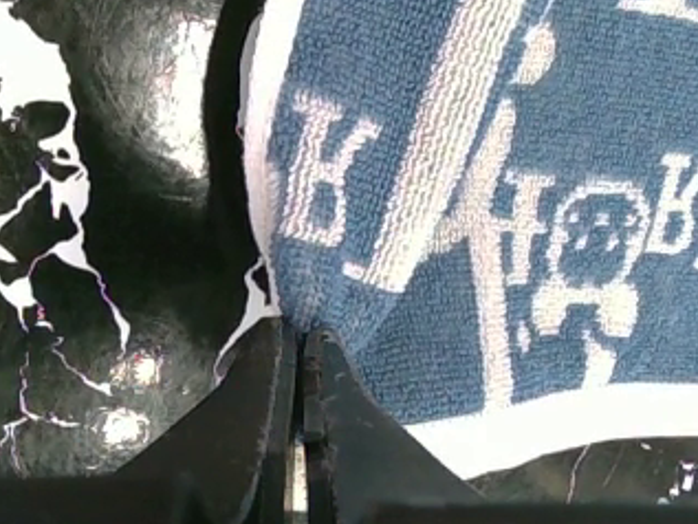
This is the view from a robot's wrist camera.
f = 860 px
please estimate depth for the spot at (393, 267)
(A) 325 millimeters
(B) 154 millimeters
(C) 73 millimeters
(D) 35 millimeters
(B)

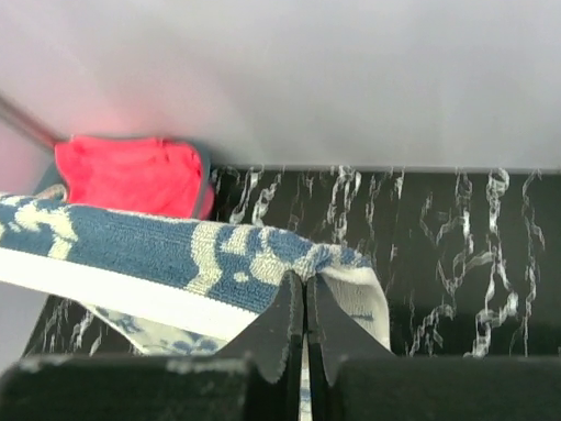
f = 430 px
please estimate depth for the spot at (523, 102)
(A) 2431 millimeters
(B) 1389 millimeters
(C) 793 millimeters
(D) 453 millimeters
(D)

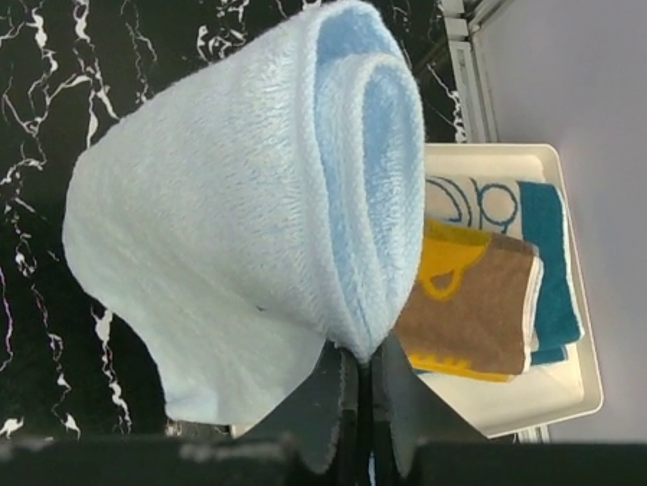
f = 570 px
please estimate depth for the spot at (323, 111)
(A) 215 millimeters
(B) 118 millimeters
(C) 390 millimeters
(B)

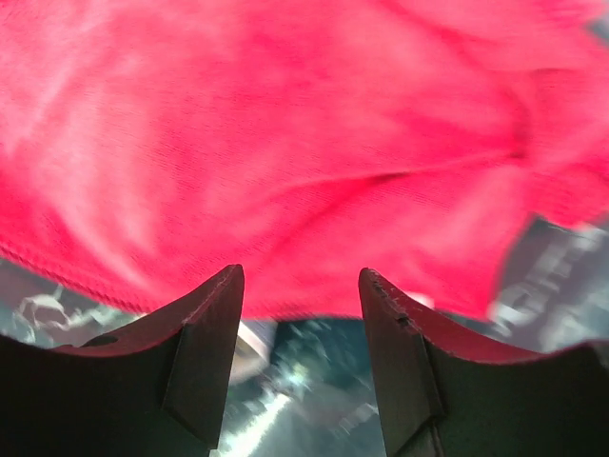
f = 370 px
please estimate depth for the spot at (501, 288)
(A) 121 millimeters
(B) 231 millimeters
(B)

